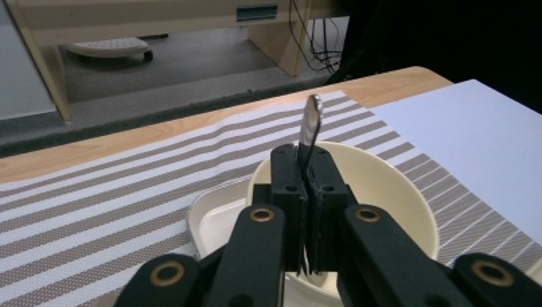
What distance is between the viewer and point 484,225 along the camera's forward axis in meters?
0.275

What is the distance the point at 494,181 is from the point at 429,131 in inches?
3.60

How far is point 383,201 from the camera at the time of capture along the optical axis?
0.725 ft

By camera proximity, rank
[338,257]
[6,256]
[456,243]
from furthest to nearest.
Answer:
[456,243] → [6,256] → [338,257]

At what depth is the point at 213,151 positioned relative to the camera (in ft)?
1.001

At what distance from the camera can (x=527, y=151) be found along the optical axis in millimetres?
370

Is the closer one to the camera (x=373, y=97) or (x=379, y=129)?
(x=379, y=129)

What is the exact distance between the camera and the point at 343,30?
1.773m

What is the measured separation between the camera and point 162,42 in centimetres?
181.2

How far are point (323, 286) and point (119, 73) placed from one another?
1.622 meters

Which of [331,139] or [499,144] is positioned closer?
[331,139]

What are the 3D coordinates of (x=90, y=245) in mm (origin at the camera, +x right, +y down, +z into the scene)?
(-136, 69, 218)

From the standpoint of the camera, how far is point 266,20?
141.1 cm

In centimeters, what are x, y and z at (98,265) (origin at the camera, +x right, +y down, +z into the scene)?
(-12.4, 8.1, 20.7)

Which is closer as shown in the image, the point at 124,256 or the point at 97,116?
the point at 124,256

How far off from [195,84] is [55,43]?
0.613 meters

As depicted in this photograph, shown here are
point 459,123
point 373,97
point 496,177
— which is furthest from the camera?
point 373,97

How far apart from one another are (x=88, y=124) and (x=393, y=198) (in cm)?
130.9

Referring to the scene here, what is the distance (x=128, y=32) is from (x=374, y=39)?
1083mm

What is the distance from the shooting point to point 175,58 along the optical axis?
1.683 metres

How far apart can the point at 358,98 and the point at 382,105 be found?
0.135ft

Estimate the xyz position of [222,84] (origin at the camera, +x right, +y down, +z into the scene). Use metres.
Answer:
(-0.257, -0.368, 1.544)

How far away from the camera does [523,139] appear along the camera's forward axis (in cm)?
39.0
